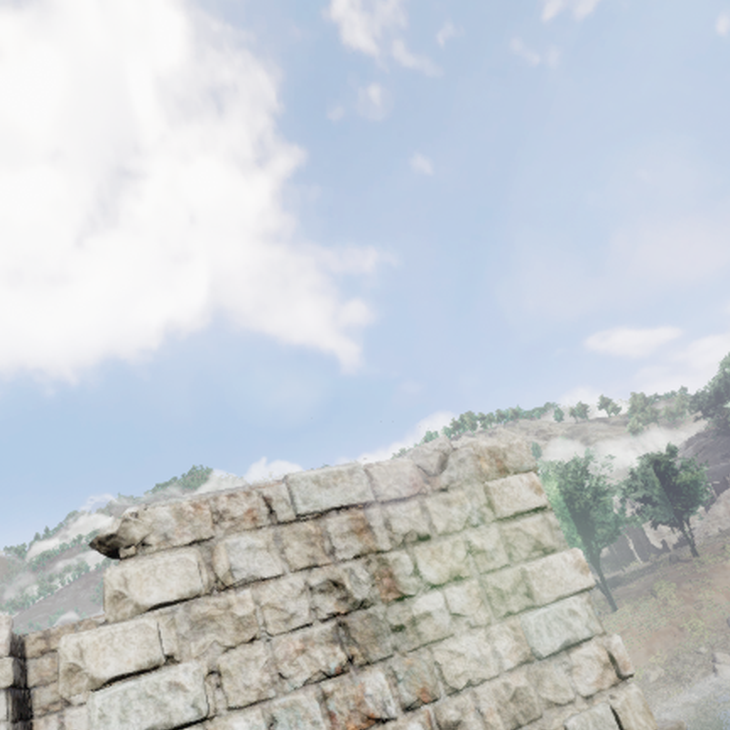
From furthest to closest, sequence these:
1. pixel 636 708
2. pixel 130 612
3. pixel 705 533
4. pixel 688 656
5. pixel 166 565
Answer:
pixel 705 533, pixel 688 656, pixel 636 708, pixel 166 565, pixel 130 612

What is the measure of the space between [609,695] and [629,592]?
47453 mm

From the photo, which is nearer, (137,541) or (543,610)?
(137,541)

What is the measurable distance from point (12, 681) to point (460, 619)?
18.7ft

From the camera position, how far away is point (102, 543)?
3.75m

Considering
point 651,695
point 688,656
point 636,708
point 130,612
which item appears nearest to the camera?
point 130,612

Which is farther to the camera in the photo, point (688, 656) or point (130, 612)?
point (688, 656)

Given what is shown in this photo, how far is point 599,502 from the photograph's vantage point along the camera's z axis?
4078 cm

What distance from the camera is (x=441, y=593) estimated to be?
4538 mm

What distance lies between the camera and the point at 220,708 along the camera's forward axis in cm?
347

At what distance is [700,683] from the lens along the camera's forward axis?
30.6m

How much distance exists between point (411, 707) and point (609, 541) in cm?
4185

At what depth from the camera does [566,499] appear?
43.4 meters

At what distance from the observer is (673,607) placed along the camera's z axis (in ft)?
125

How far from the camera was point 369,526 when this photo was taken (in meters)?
4.63

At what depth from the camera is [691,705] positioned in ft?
93.8

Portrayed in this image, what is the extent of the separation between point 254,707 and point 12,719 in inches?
185

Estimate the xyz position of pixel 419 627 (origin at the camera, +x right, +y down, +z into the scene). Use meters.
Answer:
(0.46, 2.25, 4.30)

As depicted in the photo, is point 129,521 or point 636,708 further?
point 636,708

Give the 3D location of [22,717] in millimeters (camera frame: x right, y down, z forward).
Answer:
(-4623, 4798, 6488)

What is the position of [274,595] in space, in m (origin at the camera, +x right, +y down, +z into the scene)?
(-0.72, 1.86, 4.02)

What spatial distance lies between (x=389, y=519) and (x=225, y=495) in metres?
1.47

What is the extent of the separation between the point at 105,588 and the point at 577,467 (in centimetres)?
4351
